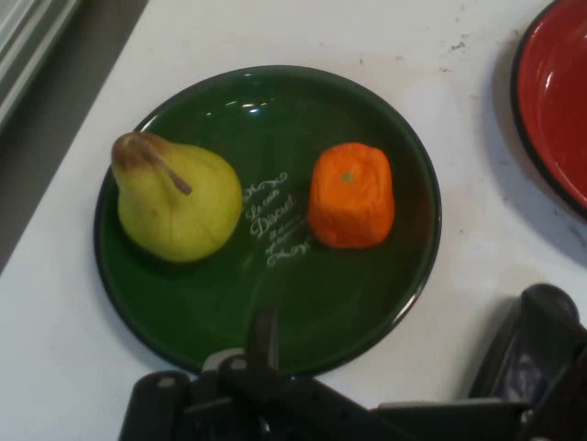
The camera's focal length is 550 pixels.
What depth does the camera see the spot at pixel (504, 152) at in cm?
39.9 cm
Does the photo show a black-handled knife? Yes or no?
no
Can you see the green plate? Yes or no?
yes
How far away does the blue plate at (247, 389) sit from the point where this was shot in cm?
I can't spot any blue plate.
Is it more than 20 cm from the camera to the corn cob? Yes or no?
There isn't a corn cob in this view.
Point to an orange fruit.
(350, 195)
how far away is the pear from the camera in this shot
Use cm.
32.1 cm
